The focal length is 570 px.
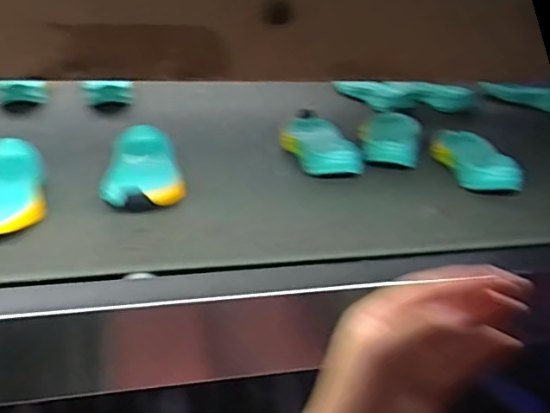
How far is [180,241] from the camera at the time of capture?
584mm

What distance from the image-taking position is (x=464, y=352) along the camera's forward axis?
30.7 cm

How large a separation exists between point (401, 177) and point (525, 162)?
0.520ft

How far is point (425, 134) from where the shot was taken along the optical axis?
2.984ft

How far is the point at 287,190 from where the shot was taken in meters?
0.790

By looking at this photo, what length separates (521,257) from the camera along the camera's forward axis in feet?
2.076

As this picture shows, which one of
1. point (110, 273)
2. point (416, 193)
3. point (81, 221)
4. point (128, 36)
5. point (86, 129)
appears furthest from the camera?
point (86, 129)

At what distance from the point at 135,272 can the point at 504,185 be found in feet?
1.585

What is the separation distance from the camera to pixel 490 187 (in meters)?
0.743

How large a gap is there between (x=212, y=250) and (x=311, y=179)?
23.5 centimetres

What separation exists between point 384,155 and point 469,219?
5.97 inches

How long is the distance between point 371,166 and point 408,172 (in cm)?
5.2

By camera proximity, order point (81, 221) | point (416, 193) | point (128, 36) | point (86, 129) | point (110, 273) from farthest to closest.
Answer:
point (86, 129) → point (416, 193) → point (81, 221) → point (110, 273) → point (128, 36)

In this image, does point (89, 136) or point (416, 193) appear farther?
point (89, 136)

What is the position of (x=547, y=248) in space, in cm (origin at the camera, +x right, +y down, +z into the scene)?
(30.7, 4.7, 63.9)

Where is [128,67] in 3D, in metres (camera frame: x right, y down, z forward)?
(-0.075, -0.071, 0.290)

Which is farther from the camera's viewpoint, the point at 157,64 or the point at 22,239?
the point at 22,239

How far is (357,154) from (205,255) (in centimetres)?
30.2

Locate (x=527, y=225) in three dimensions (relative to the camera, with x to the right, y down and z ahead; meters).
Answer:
(0.301, 0.023, 0.677)

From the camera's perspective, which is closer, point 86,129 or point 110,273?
point 110,273

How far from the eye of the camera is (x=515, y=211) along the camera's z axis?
0.708 m

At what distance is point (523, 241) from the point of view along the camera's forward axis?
63.3cm

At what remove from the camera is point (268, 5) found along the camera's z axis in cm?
29.0
